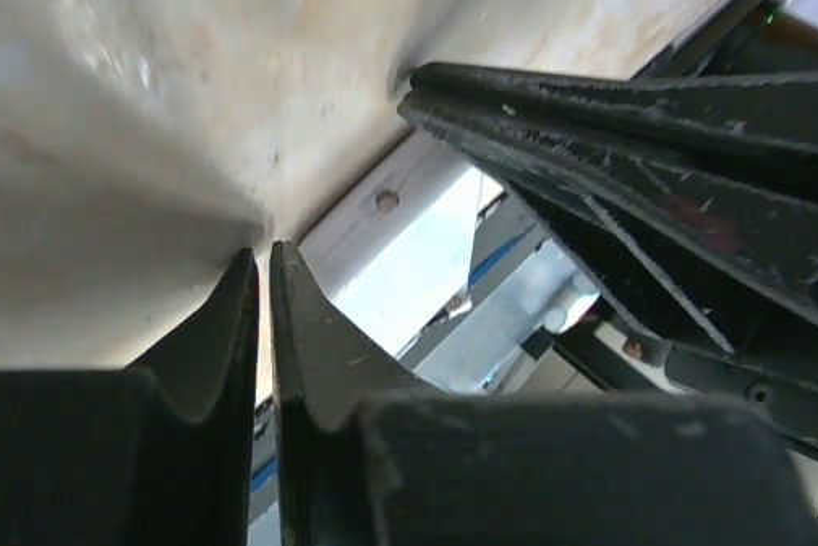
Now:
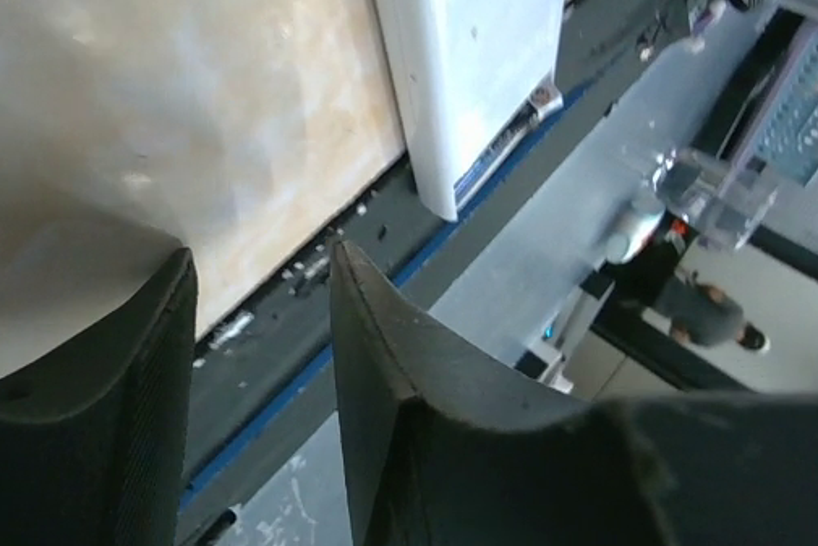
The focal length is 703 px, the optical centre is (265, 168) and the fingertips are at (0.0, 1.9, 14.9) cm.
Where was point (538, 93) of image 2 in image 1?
[451, 302]
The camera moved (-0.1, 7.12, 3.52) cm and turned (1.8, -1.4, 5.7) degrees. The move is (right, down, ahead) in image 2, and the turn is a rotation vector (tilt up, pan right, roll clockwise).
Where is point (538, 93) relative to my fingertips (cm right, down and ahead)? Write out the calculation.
Match in image 1: (451, 302)
Lens distortion: small
Without the rotation = (451, 302) rotated by (-1.8, 1.4, -5.7) degrees = (484, 306)
Parallax in y = 306 − 93 = 213 px
Pixels from centre = 306 − 168 = 138 px
Depth = (focal length × move down − pixels from centre × move ahead) / parallax = (703 × 7.12 − 138 × 3.52) / 213 = (5005.36 − 485.76) / 213 = 4519.6 / 213 = 21.2 cm
Right of the camera = (x − centre x) × depth / focal length = (538 − 265) × 21.2 / 703 = 8.2 cm
Down from the camera = (y − centre y) × depth / focal length = (93 − 168) × 21.2 / 703 = -2.3 cm
From the fingertips = (right, down, depth) − fingertips = (8.2, -2.3, 21.2) − (0.0, 1.9, 14.9) = (8.2, -4.2, 6.3) cm
Is that point where the fingertips would close? no
